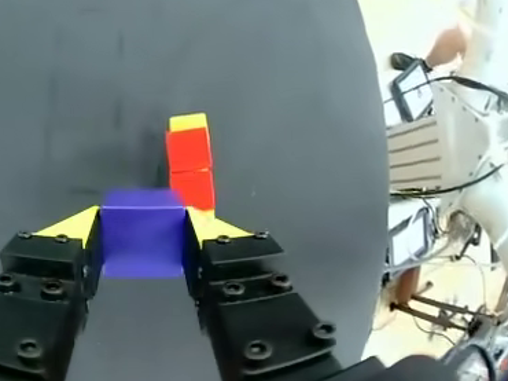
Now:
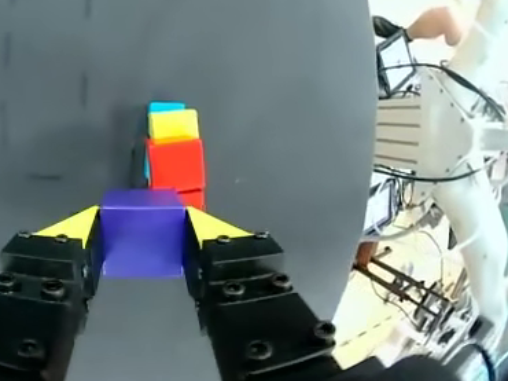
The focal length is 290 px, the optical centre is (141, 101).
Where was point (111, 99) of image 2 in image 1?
[140, 123]
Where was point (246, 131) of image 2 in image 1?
[259, 146]
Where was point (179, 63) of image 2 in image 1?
[196, 91]
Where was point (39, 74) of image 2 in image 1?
[78, 104]
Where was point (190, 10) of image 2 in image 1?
[202, 47]
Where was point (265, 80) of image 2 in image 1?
[273, 101]
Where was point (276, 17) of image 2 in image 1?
[278, 47]
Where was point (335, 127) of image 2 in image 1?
[344, 138]
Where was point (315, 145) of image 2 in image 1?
[326, 156]
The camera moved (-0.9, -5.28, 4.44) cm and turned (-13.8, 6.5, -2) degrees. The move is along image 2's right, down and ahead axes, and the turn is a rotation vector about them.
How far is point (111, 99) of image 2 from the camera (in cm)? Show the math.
Match in image 1: (140, 123)
Lens distortion: small
With the camera's turn undone = (140, 123) rotated by (13.8, -6.5, 2) degrees = (107, 52)
Shift in y = 52 - 99 = -47 px
Pixels from centre = 52 - 101 = -49 px
Depth = (focal length * move down - pixels from centre * move ahead) / shift = (290 * (-5.28) - (-49) * 4.44) / (-47) = (-1531.2 - (-217.56)) / (-47) = -1313.64 / (-47) = 27.9 cm
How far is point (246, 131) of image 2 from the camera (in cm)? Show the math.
Match in image 1: (259, 146)
Lens distortion: too large to triangulate
Depth: about 28.9 cm
